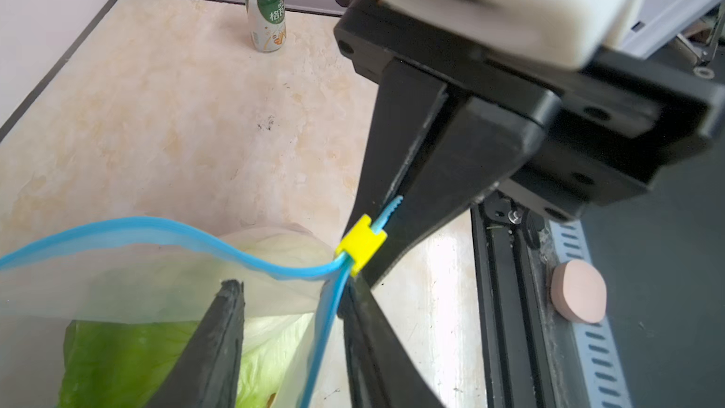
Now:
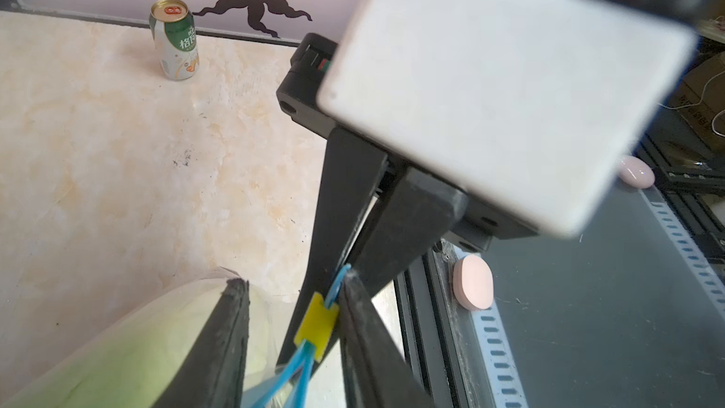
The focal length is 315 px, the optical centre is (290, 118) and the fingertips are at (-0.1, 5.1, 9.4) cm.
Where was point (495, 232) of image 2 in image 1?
[592, 194]
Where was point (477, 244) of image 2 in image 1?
[568, 210]
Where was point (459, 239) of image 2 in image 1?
[545, 203]
